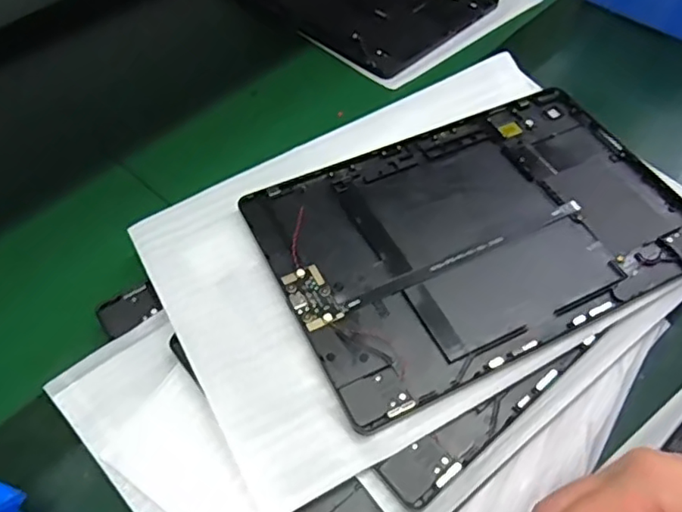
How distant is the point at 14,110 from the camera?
1.670 feet

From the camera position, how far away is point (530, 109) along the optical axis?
413 mm

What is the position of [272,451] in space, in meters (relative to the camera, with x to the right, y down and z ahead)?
(-0.031, 0.088, 0.259)

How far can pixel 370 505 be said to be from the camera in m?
0.26

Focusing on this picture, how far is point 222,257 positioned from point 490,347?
0.15 m

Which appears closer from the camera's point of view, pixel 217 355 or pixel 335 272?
pixel 217 355

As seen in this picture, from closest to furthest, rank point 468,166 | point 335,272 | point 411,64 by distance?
point 335,272 < point 468,166 < point 411,64

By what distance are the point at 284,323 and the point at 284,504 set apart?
0.09m

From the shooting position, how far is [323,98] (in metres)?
0.50

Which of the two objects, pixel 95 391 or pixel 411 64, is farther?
pixel 411 64

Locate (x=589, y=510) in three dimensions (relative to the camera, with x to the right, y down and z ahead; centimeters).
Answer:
(9.3, 9.5, 21.6)

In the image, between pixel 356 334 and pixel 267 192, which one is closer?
pixel 356 334

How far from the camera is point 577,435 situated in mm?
289

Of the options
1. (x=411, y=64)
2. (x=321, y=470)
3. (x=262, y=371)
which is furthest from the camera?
(x=411, y=64)

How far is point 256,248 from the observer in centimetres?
33.1

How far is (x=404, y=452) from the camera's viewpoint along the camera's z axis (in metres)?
0.27

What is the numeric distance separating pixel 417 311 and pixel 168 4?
44.7cm

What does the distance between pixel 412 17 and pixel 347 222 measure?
304 millimetres

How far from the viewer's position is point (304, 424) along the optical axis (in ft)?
0.89

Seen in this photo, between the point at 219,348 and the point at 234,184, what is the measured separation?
124 millimetres

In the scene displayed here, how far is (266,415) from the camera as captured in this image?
0.891ft

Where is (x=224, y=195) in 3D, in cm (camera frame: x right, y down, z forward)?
(-7.4, -3.9, 37.0)

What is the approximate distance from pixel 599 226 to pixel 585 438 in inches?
5.02
